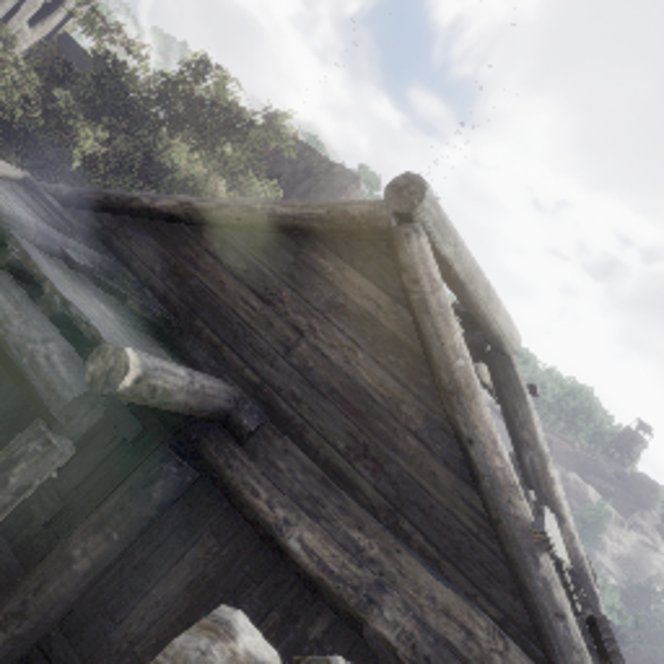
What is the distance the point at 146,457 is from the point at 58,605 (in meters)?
1.61

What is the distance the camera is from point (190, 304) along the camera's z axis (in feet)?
30.8

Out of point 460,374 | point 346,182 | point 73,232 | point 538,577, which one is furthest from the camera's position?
point 346,182

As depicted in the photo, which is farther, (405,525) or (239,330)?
(239,330)

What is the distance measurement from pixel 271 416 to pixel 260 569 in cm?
148

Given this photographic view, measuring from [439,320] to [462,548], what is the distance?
203cm

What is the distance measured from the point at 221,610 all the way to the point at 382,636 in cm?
455

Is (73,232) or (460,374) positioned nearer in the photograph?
(460,374)

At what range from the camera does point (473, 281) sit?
1059cm

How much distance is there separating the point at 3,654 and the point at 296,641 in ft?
9.19

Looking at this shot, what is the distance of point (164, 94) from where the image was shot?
24935 mm

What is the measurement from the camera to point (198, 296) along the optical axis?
938 centimetres

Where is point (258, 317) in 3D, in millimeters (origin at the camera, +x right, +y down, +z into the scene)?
(-841, -186, 9100)

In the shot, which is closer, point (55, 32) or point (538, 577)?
point (538, 577)

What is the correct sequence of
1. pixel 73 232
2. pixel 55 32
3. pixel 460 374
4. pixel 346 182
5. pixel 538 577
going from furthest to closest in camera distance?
pixel 55 32
pixel 346 182
pixel 73 232
pixel 460 374
pixel 538 577

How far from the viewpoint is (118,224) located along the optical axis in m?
9.97

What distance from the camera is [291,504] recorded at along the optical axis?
832 centimetres

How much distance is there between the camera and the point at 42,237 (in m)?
8.22

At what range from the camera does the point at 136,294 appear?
31.0ft

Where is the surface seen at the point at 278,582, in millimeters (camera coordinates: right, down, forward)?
(-563, 2249, 8098)

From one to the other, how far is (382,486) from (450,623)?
1.25 meters

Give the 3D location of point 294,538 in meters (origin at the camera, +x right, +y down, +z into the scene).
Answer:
(-0.42, 1.85, 8.09)

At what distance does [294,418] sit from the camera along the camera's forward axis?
8706 mm
